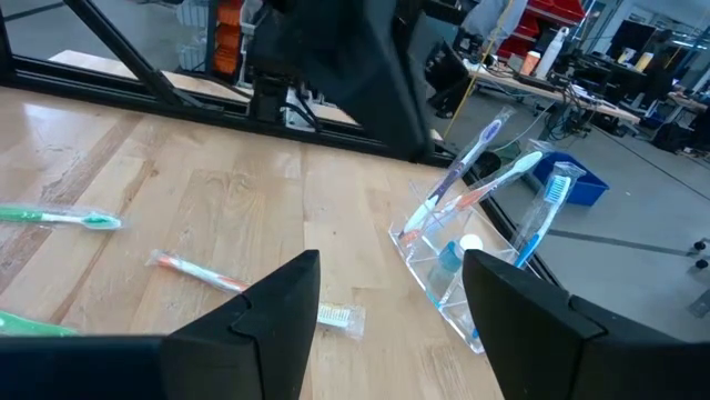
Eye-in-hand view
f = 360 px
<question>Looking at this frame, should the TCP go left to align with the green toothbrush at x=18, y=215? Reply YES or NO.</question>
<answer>YES</answer>
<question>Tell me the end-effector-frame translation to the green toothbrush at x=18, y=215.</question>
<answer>31.7 cm left; 6.8 cm down; 20.0 cm forward</answer>
